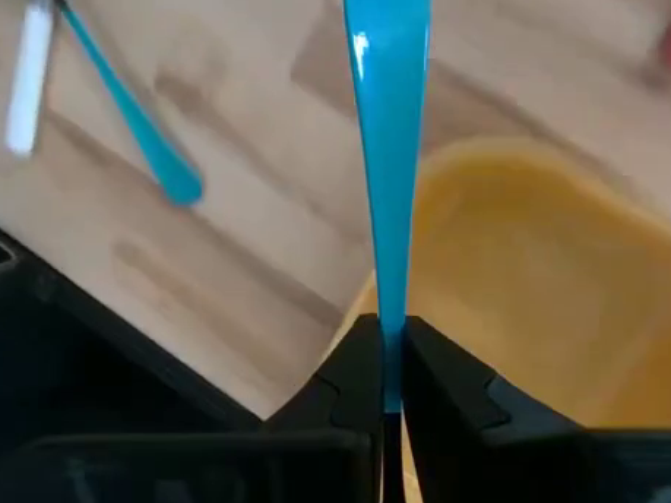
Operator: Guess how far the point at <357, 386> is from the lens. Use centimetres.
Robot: 7.0 centimetres.
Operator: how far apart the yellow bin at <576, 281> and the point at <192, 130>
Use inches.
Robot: 8.2 inches.
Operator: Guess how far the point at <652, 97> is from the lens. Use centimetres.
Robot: 18.5 centimetres.
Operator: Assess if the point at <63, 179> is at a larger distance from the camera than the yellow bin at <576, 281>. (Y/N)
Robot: Y.
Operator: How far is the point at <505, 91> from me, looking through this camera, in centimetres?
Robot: 20.2 centimetres.
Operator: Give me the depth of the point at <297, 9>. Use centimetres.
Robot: 21.9 centimetres.
